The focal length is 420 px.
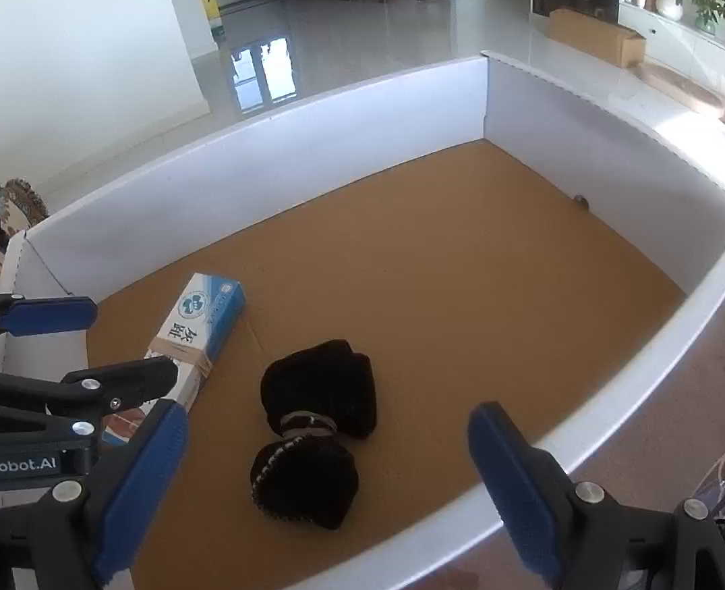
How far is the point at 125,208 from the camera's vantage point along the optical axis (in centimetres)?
27.8

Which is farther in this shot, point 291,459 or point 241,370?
point 241,370

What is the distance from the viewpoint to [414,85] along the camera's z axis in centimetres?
34.1

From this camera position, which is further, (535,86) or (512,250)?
(535,86)

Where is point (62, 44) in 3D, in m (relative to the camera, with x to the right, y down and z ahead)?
(-1.211, -1.050, 1.149)

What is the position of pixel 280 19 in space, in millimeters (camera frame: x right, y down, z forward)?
(-694, -2518, 3149)

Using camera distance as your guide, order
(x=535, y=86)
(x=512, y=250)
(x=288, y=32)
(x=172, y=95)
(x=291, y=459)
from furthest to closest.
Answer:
1. (x=288, y=32)
2. (x=172, y=95)
3. (x=535, y=86)
4. (x=512, y=250)
5. (x=291, y=459)

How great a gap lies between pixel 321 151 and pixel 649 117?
2019mm

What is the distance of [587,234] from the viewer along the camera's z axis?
307 mm

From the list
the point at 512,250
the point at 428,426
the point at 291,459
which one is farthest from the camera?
the point at 512,250

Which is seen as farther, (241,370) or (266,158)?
(266,158)

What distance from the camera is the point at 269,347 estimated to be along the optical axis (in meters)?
0.268

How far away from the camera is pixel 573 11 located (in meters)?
1.980

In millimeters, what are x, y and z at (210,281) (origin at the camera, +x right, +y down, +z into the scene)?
(-105, -9, 274)

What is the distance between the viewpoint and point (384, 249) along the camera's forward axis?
12.46 inches

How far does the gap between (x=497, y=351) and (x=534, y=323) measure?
3.5 cm

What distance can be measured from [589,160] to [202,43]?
3212mm

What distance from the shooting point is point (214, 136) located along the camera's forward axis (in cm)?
28.7

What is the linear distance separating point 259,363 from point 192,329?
0.049m

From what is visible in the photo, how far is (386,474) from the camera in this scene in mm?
209

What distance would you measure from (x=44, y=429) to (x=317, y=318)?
0.665 ft

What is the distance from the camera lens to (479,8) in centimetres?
292.8

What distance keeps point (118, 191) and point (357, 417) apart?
0.769 feet
